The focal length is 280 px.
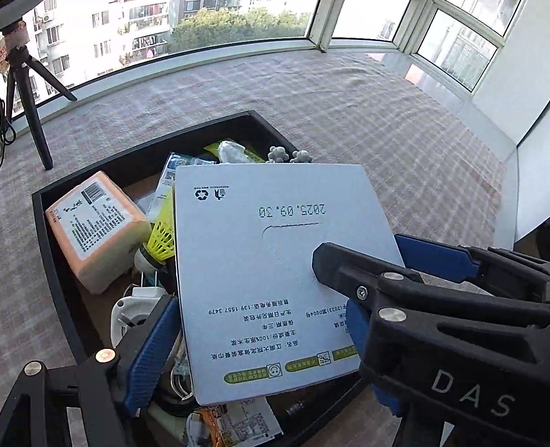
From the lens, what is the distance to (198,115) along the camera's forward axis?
420 millimetres

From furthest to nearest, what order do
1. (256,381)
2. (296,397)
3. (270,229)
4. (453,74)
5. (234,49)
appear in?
(453,74) > (234,49) > (296,397) > (270,229) > (256,381)

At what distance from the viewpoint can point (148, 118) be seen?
393 millimetres

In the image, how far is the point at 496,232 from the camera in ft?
1.467

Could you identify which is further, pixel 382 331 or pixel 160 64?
pixel 160 64

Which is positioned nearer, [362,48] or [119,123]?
[119,123]

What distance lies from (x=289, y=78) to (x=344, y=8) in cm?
46.8

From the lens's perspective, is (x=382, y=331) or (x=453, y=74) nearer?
(x=382, y=331)

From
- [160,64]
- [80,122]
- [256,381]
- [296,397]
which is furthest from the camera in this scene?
[160,64]

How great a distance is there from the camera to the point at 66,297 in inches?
7.42

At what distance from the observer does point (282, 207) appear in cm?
13.3

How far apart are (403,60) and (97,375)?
4.430ft

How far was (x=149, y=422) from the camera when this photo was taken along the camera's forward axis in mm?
176

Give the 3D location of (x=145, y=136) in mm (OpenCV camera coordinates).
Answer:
(-191, -130, 368)

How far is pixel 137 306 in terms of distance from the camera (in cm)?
16.9

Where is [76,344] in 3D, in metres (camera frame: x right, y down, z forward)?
(-0.157, 0.097, 0.164)

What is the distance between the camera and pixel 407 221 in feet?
1.272

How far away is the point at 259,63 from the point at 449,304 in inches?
25.89

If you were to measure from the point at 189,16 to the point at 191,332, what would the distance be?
0.610m

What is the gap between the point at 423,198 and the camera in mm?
431

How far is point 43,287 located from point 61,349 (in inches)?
2.86

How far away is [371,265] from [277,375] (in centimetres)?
5.9

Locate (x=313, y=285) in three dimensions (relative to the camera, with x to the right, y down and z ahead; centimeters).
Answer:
(1.7, 2.8, 12.1)
